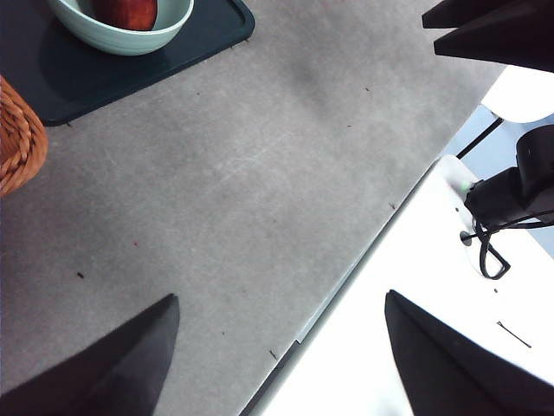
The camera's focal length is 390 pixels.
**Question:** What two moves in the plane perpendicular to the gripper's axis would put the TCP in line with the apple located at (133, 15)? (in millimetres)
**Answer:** left 126 mm, then up 107 mm

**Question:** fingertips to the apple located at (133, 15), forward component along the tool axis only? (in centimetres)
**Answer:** 25.9 cm

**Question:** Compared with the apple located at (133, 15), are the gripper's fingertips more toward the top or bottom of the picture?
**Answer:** bottom

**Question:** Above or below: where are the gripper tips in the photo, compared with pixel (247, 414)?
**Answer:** above

